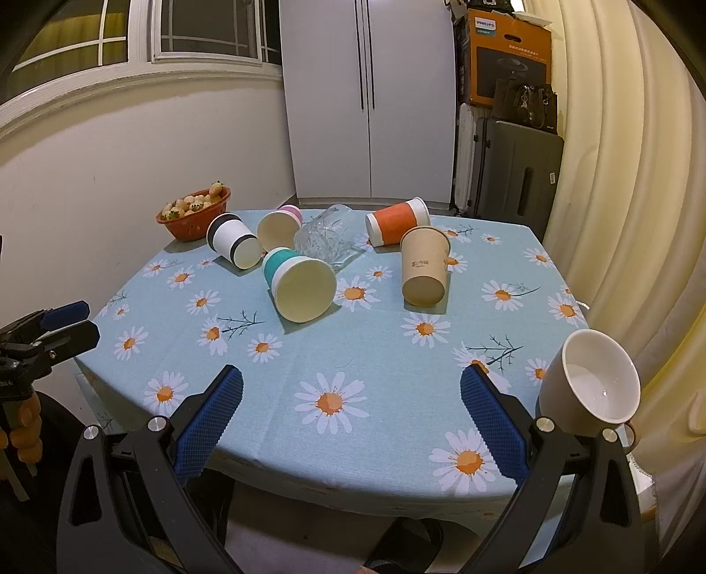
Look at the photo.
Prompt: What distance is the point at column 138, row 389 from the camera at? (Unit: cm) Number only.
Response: 23.4

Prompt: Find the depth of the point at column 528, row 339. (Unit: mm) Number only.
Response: 266

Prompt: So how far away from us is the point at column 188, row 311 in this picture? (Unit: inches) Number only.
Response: 13.4

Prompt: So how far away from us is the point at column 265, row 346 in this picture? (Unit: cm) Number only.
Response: 29.0

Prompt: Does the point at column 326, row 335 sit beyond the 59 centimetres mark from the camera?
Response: Nope.

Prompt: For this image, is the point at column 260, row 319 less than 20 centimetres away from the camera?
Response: Nope.

